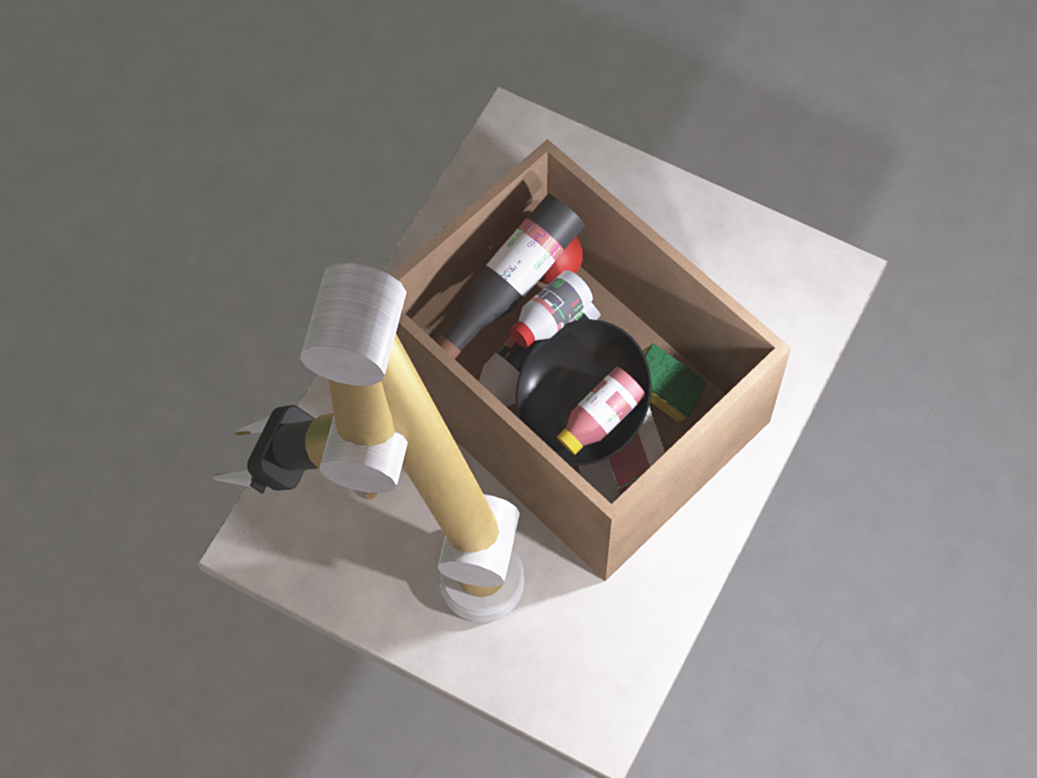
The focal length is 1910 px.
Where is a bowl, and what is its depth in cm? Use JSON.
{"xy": [573, 378], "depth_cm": 233.5}
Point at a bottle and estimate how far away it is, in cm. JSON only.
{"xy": [513, 271], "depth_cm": 228.7}
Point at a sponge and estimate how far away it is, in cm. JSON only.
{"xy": [672, 384], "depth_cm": 238.5}
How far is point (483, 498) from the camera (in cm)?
210.1
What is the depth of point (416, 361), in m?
2.300
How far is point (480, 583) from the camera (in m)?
2.207
